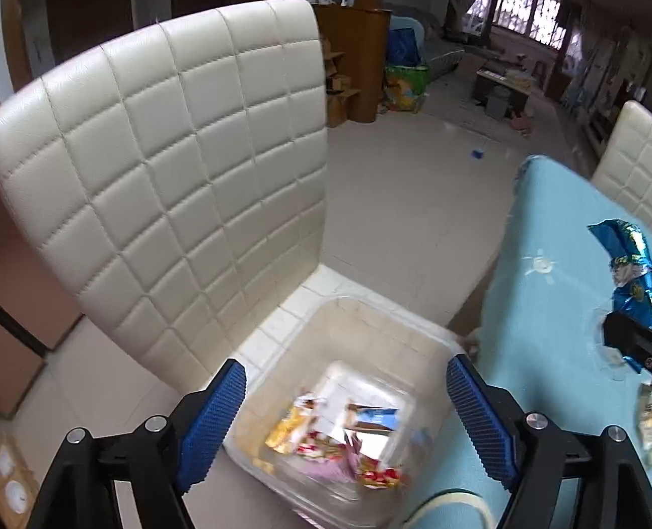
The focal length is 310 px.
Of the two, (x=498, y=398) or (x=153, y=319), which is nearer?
(x=498, y=398)

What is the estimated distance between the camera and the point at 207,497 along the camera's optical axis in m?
0.67

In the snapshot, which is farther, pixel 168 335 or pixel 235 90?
pixel 168 335

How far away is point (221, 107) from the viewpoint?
0.909 ft

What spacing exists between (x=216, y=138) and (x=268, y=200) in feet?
0.41

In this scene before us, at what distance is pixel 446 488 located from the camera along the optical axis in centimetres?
15.5

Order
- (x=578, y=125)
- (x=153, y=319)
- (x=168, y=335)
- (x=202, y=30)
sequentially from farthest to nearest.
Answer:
(x=578, y=125), (x=168, y=335), (x=153, y=319), (x=202, y=30)

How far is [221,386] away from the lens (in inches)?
3.66

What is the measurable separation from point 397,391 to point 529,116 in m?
3.41

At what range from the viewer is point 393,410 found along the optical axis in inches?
17.40

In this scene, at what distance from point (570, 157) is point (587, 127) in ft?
4.53

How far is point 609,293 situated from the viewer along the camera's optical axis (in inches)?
9.67

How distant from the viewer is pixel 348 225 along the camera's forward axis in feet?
4.51

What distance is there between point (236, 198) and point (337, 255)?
924 millimetres

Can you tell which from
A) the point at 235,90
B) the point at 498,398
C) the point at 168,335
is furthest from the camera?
the point at 168,335

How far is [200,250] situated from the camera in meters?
0.34

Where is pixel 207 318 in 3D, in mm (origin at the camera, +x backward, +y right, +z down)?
(-408, -167, 74)

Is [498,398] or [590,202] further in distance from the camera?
[590,202]

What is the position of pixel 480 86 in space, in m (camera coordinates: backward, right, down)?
(-2.433, 1.494, -1.810)

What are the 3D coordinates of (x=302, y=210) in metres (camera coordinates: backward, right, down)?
(-0.470, -0.036, -0.083)

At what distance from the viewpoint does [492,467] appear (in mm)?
63

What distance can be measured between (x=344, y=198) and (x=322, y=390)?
3.771ft

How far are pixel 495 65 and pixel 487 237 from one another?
3576mm
